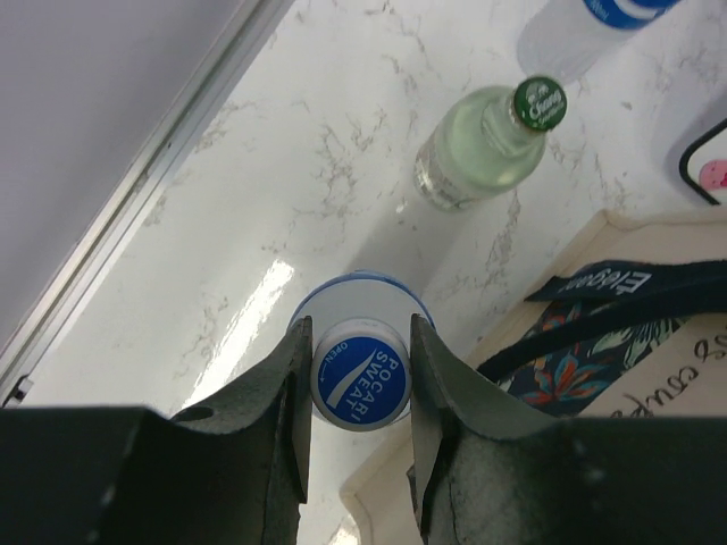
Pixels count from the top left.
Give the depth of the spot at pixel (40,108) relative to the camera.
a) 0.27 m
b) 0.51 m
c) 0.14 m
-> a) 0.27 m
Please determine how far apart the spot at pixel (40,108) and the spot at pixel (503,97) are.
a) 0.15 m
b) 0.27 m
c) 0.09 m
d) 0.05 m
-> b) 0.27 m
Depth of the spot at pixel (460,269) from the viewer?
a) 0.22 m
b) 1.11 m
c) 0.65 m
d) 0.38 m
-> d) 0.38 m
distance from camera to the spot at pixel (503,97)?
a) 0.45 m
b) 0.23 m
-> b) 0.23 m
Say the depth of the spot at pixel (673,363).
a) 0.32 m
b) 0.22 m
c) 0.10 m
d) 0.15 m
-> b) 0.22 m
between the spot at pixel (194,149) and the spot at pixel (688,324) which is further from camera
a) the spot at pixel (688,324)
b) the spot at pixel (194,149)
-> b) the spot at pixel (194,149)
